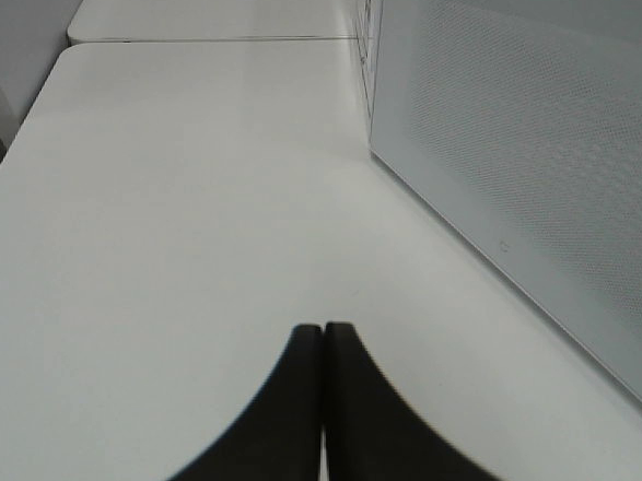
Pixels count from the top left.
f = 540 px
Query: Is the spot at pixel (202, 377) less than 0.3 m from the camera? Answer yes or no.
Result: No
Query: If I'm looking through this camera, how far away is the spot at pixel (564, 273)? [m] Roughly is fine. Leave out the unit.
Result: 0.37
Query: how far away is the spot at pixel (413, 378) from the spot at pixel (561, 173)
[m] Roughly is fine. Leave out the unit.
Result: 0.17
